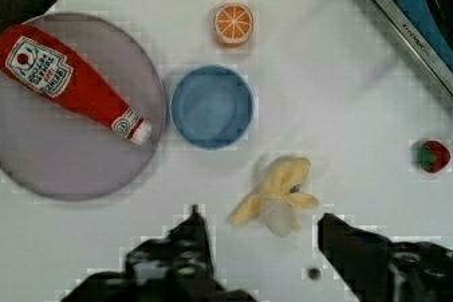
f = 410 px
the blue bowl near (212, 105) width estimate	0.11 m
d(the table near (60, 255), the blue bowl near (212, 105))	0.29 m
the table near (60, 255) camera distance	0.56 m
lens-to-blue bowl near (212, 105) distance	0.55 m
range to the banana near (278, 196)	0.55 m
